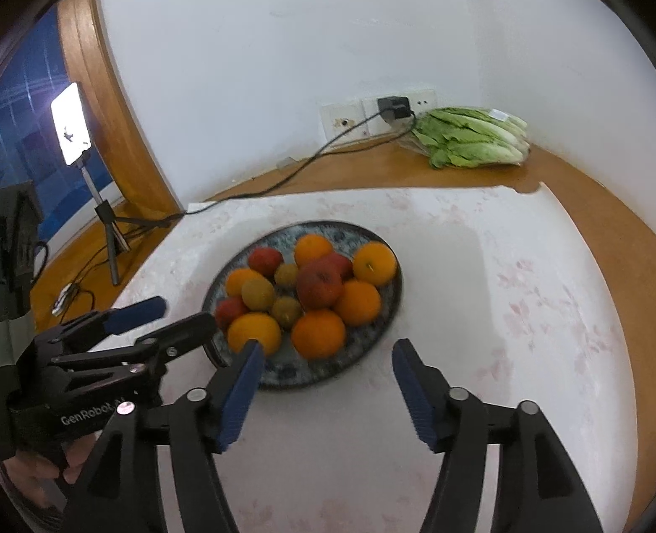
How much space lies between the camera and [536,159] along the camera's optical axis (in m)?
0.33

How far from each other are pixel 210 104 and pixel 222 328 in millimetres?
413

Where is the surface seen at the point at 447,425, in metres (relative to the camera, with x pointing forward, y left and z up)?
(0.060, -0.035, -0.047)

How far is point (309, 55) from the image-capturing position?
1.189 feet

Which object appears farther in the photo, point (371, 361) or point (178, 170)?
point (178, 170)

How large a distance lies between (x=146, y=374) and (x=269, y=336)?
0.10 metres

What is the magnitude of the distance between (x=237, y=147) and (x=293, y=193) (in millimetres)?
177

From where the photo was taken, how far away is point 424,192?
301 millimetres

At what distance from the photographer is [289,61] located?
0.36 m

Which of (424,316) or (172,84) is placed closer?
(424,316)

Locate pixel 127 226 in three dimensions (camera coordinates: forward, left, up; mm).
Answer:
(427, 426, 90)

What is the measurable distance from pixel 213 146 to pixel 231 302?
14.86 inches

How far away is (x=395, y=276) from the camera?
19.1 centimetres

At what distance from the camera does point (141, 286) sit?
1.005 ft

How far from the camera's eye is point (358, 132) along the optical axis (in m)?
0.48

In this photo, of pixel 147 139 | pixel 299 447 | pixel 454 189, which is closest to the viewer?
pixel 299 447

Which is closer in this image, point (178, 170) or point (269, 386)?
point (269, 386)

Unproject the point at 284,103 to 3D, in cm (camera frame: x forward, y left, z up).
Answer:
(41.4, 8.2, 30.8)

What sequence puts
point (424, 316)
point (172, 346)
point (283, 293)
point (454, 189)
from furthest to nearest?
1. point (454, 189)
2. point (283, 293)
3. point (424, 316)
4. point (172, 346)

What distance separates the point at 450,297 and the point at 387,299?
0.176 feet

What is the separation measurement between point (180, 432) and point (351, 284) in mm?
140

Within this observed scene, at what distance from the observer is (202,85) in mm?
342

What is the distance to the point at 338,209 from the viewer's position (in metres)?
0.32
